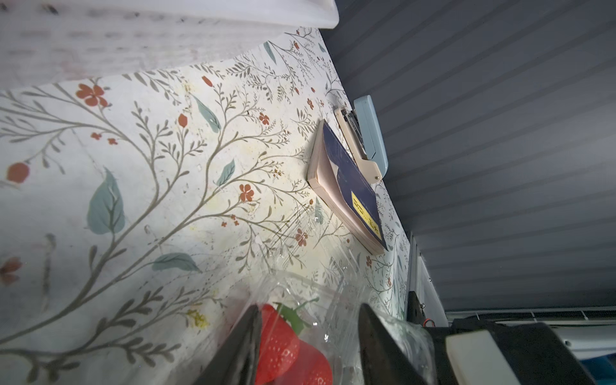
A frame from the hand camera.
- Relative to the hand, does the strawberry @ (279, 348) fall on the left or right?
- left
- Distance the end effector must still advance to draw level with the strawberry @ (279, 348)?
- 0.7 centimetres
